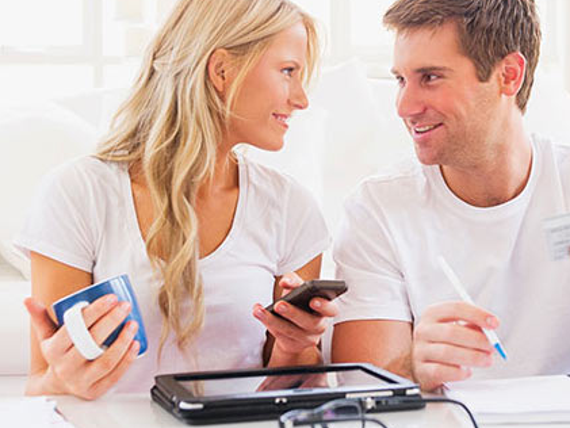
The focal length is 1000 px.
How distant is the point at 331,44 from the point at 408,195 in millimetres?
2200

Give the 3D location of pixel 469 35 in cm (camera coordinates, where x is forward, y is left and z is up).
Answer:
(151, -28, 27)

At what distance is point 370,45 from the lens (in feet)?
11.9

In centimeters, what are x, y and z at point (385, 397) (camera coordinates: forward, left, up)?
(93, -9, -17)

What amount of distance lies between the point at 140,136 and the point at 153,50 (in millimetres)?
130

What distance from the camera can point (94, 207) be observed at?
1370mm

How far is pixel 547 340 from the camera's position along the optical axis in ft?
4.66

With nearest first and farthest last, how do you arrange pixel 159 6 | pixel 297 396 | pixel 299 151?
pixel 297 396 → pixel 299 151 → pixel 159 6

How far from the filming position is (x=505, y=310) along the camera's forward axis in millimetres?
1437

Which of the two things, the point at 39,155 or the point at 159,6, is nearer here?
the point at 39,155

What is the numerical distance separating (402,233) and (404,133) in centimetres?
88

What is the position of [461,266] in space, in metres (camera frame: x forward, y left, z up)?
(1.44, -0.25, -0.08)

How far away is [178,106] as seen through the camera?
145 centimetres

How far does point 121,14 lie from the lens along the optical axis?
10.6 ft

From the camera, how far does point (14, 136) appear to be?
226 cm

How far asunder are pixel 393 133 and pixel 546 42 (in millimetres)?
1621

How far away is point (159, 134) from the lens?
143cm

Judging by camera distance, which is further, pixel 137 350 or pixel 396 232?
pixel 396 232

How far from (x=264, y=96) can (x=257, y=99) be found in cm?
1

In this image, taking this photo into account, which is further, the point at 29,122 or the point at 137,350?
the point at 29,122

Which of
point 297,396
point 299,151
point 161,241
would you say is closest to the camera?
point 297,396

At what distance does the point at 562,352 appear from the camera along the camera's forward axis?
1434 millimetres

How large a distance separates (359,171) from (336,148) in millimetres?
77
